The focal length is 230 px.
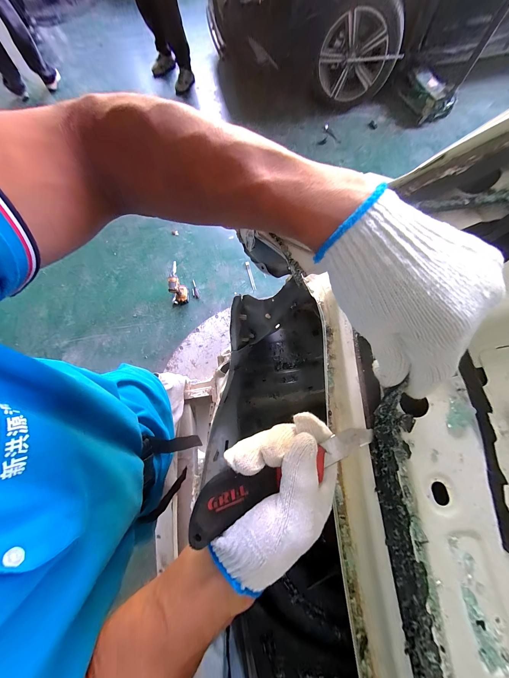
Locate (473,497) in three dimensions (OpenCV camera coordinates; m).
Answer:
(0.178, 0.129, 0.187)

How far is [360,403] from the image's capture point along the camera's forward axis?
215mm

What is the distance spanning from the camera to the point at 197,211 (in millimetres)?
194

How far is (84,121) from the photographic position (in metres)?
0.164

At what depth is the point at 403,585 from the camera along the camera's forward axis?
16.7cm

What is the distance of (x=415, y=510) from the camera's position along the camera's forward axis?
190mm

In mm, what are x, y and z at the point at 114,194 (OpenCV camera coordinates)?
(-117, -120, 193)

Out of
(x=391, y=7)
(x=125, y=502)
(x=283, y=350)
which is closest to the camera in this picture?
(x=125, y=502)

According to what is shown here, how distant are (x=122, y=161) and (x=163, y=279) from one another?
1647 mm

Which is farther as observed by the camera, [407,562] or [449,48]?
[449,48]

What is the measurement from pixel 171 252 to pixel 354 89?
196.9 cm

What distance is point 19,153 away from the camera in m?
0.148

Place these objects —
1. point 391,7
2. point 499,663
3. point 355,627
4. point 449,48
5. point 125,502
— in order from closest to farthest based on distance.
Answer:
point 499,663 → point 355,627 → point 125,502 → point 391,7 → point 449,48

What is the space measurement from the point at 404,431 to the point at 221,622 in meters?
0.222

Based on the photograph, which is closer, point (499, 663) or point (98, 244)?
point (499, 663)

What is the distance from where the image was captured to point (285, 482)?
0.176m

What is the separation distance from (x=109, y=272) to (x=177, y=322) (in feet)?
2.053

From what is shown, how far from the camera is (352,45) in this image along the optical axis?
161.5cm

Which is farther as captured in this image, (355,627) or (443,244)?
(355,627)

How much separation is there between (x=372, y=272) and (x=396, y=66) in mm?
2747

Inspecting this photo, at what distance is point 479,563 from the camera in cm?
17.6

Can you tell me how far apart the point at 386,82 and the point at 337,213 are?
9.092 feet

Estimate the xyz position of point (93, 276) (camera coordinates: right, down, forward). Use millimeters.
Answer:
(-1161, -454, 1661)
